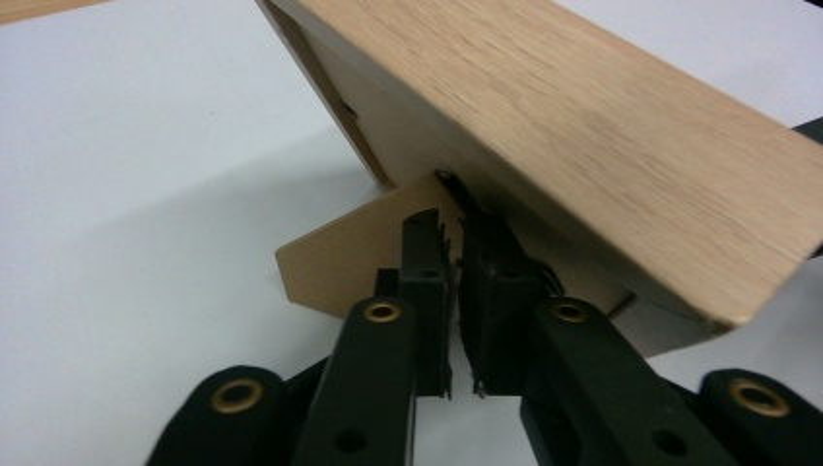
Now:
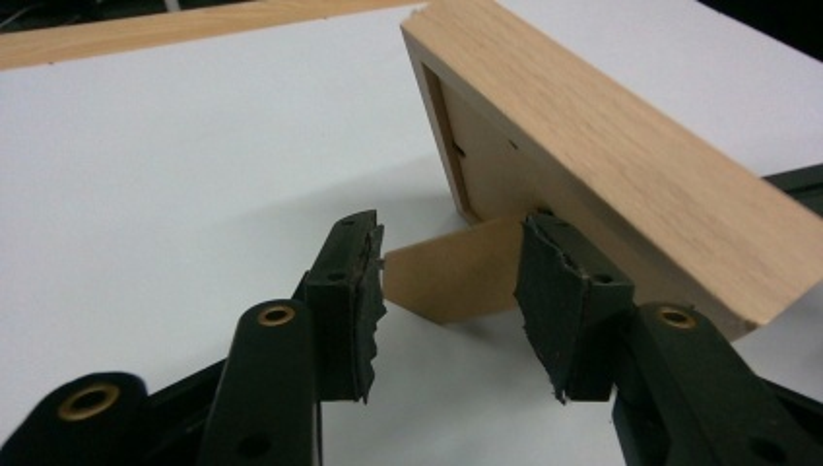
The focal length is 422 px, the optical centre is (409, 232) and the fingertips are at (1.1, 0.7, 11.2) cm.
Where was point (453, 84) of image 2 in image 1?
[310, 28]
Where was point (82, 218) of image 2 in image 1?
out of view
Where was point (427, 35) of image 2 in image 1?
out of view
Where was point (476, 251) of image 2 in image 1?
[375, 235]
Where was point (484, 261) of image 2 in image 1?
[388, 245]
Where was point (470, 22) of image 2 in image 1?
out of view
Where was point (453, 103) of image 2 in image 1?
[319, 51]
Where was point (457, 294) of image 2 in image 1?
[372, 285]
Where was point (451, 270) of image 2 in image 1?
[354, 262]
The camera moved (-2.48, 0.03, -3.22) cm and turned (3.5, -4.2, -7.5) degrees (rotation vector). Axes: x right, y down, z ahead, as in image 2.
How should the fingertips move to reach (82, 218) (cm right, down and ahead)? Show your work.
Match in image 1: out of view, so can't triangulate
Depth ≈ 20.3 cm
Right of the camera ≈ -15.9 cm
Down from the camera ≈ -0.7 cm
From the fingertips = (right, down, depth) - fingertips = (-15.9, -0.7, 20.3) - (1.1, 0.7, 11.2) = (-17.0, -1.4, 9.1) cm
Between the fingers? no
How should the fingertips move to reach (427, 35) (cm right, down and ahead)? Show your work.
Match in image 1: out of view, so can't triangulate
Depth ≈ 12.6 cm
Right of the camera = (x - centre x) * depth / focal length = (427 - 409) * 12.6 / 422 = 0.5 cm
Down from the camera = (y - centre y) * depth / focal length = (35 - 232) * 12.6 / 422 = -5.9 cm
From the fingertips = (right, down, depth) - fingertips = (0.5, -5.9, 12.6) - (1.1, 0.7, 11.2) = (-0.6, -6.6, 1.4) cm
Between the fingers? no
